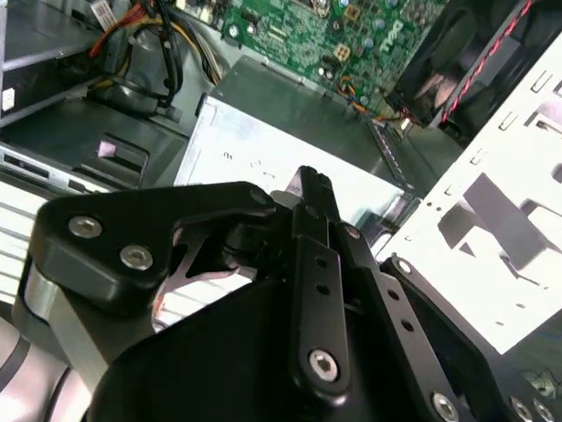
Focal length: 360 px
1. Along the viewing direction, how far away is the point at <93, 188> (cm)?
Close to 23 cm.
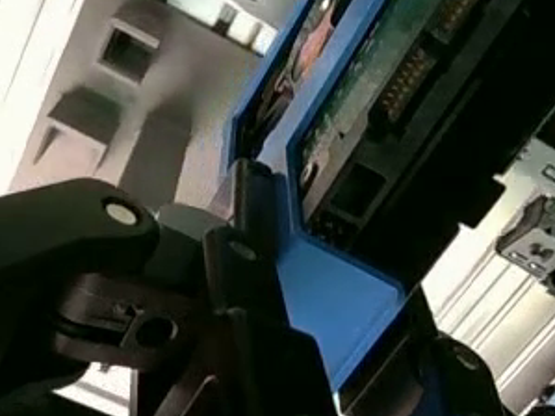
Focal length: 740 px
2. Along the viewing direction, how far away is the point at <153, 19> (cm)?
Close to 43 cm.
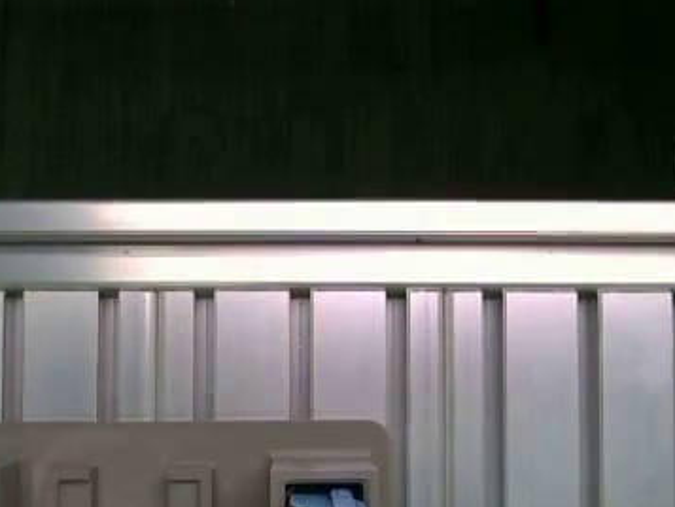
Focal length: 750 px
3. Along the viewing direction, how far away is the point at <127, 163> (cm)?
Close to 112 cm.
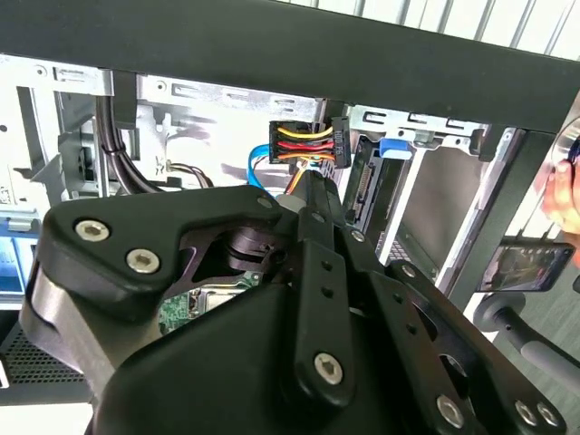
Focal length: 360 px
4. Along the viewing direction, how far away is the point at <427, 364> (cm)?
Close to 8 cm.
